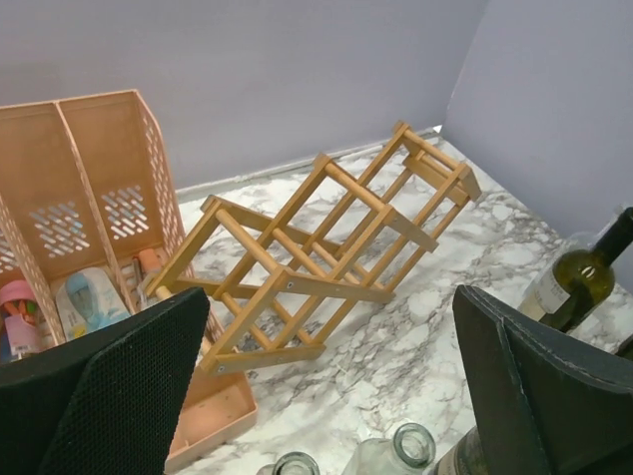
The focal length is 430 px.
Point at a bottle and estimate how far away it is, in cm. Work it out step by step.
Pixel: (574, 287)
Edge pixels: (571, 250), (611, 290)
Size in pixels = √((611 - 571)² + (290 - 250)²) = 57 px
Physical size ≈ 6.5 cm
Depth = focal length · physical size / size in pixels = 430 · 6.5 / 57 = 49.0 cm
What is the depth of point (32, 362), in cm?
8.4
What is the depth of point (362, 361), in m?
0.612
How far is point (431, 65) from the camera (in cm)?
95.0
